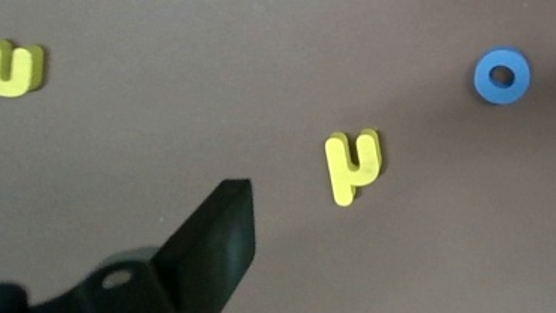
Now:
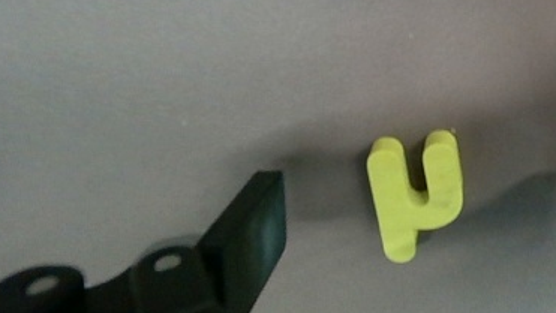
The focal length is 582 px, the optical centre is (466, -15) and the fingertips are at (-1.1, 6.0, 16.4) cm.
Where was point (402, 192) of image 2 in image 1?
[345, 164]
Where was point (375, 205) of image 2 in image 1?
[329, 173]
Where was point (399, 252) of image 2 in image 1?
[343, 199]
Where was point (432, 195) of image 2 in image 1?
[361, 165]
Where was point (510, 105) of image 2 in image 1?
[409, 114]
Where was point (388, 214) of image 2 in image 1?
[337, 178]
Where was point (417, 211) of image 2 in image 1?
[353, 175]
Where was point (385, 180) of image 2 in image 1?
[335, 157]
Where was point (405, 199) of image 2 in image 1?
[346, 168]
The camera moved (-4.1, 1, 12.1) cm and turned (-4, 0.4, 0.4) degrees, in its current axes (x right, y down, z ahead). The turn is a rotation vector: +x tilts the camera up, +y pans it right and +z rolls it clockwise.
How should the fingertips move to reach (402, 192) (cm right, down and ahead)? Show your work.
In image 1: (345, 164)
Lens distortion: small
Corrected for the turn = (345, 164) rotated by (4, -0.4, -0.4) degrees = (344, 121)
Shift in y = 121 - 192 = -71 px
Pixels from centre = 121 - (-15) = 136 px
Depth = (focal length * move down - pixels from centre * move ahead) / shift = (582 * 1 - 136 * 12.1) / (-71) = (582 - 1645.6) / (-71) = -1063.6 / (-71) = 15.0 cm
Right of the camera = (x - centre x) * depth / focal length = (402 - 466) * 15.0 / 582 = -1.6 cm
Down from the camera = (y - centre y) * depth / focal length = (192 - (-15)) * 15.0 / 582 = 5.3 cm
Offset = (right, down, depth) - fingertips = (-1.6, 5.3, 15.0) - (-1.1, 6.0, 16.4) = (-0.5, -0.7, -1.4) cm
Would the fingertips close on that exact spot? yes
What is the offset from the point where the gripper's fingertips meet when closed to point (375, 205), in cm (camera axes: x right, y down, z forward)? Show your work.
In image 1: (329, 173)
Lens distortion: small
Corrected for the turn = (329, 173) rotated by (4, -0.4, -0.4) degrees = (329, 130)
Shift in y = 130 - 205 = -75 px
Pixels from centre = 130 - (-15) = 145 px
Depth = (focal length * move down - pixels from centre * move ahead) / shift = (582 * 1 - 145 * 12.1) / (-75) = (582 - 1754.5) / (-75) = -1172.5 / (-75) = 15.6 cm
Right of the camera = (x - centre x) * depth / focal length = (375 - 466) * 15.6 / 582 = -2.4 cm
Down from the camera = (y - centre y) * depth / focal length = (205 - (-15)) * 15.6 / 582 = 5.9 cm
Offset = (right, down, depth) - fingertips = (-2.4, 5.9, 15.6) - (-1.1, 6.0, 16.4) = (-1.3, -0.1, -0.8) cm
Would the fingertips close on that exact spot? yes
